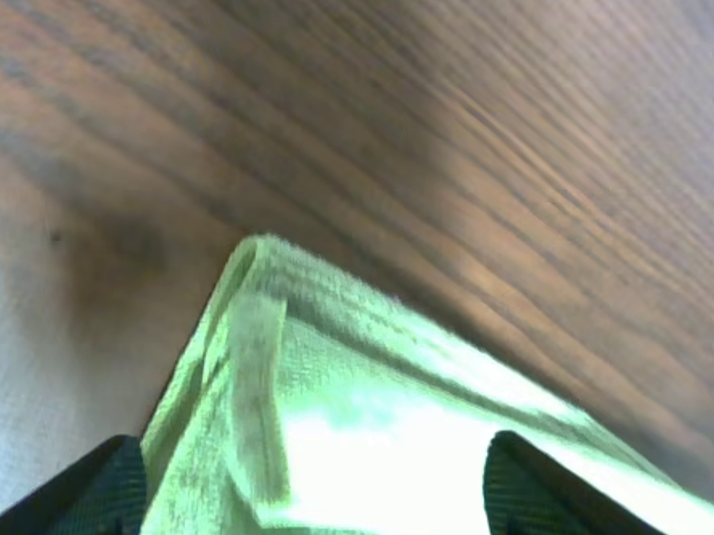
Report fingertip-to-cloth at pixel (x=335, y=410) range.
6.2 cm
